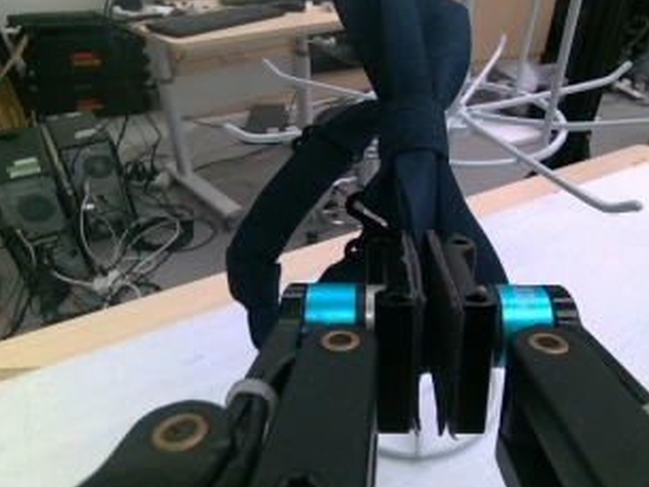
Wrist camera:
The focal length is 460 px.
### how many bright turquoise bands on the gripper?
Two, one per side

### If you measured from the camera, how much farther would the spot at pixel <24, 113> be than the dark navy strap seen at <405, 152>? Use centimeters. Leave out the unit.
221

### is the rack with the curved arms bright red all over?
No, it's white

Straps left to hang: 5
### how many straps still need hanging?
There are 5 straps left to hang.

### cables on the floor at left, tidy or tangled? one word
Tangled

